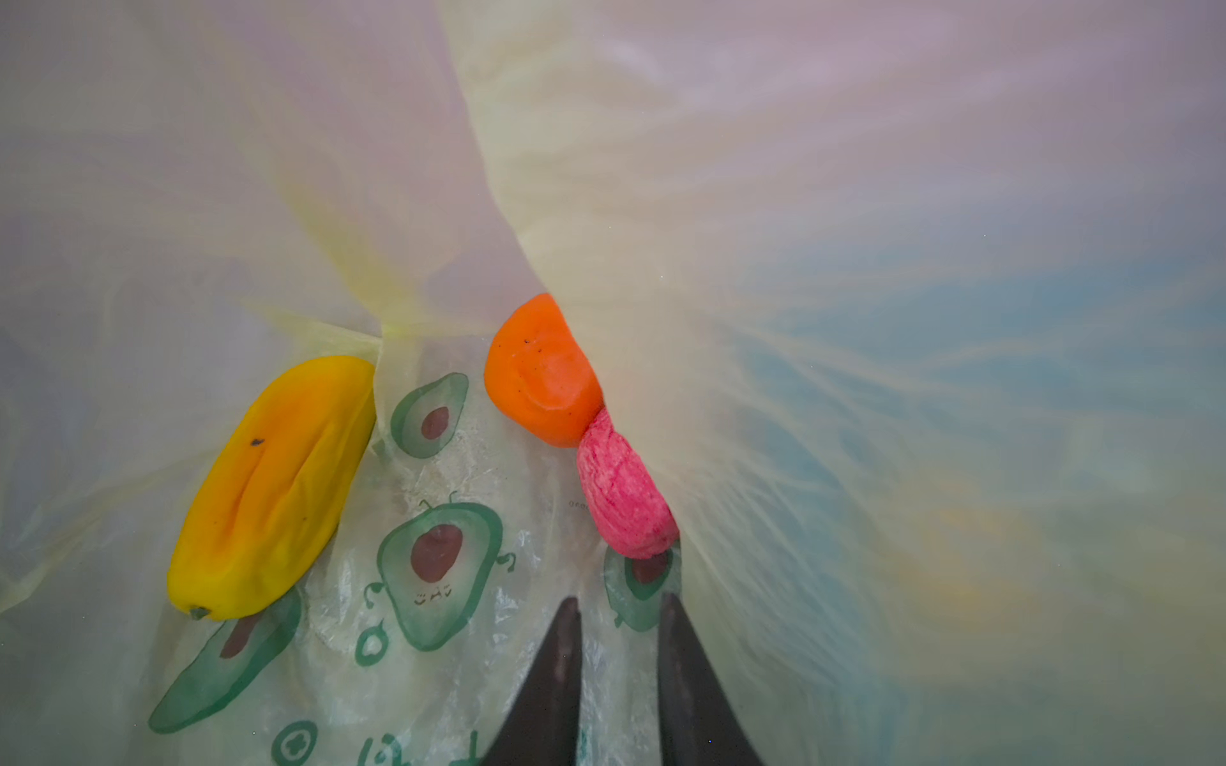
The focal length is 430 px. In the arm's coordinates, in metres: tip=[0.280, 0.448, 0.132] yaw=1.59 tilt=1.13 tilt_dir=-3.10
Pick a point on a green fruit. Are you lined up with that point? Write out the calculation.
Green fruit: pixel (428, 410)
Where the gripper would land if lowered vertically: (621, 674)
Error right in the image ≈ -0.115 m
Error up in the image ≈ 0.126 m
Image right, in the arm's axes = (cos(yaw), sin(yaw)) = (cos(1.59), sin(1.59)) = (-0.019, 1.000)
Image up, in the arm's axes = (-sin(yaw), cos(yaw)) = (-1.000, -0.019)
Move = error right × image right + error up × image up = -0.115 × (-0.019, 1.000) + 0.126 × (-1.000, -0.019) = (-0.124, -0.117) m
Target = tip + move = (0.280, 0.448) + (-0.124, -0.117) = (0.156, 0.331) m
Length of the move = √((-0.124)² + (-0.117)²) = 0.170 m
Lined up (within 0.02 m)? 0.170 ≥ 0.02, so no
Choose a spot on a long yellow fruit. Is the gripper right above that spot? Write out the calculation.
Long yellow fruit: pixel (262, 522)
Where the gripper would land if lowered vertically: (621, 674)
Error right in the image ≈ -0.156 m
Error up in the image ≈ 0.051 m
Image right, in the arm's axes = (cos(yaw), sin(yaw)) = (cos(1.59), sin(1.59)) = (-0.019, 1.000)
Image up, in the arm's axes = (-sin(yaw), cos(yaw)) = (-1.000, -0.019)
Move = error right × image right + error up × image up = -0.156 × (-0.019, 1.000) + 0.051 × (-1.000, -0.019) = (-0.048, -0.157) m
Target = tip + move = (0.280, 0.448) + (-0.048, -0.157) = (0.232, 0.291) m
Length of the move = √((-0.048)² + (-0.157)²) = 0.164 m
Lined up (within 0.02 m)? 0.164 ≥ 0.02, so no
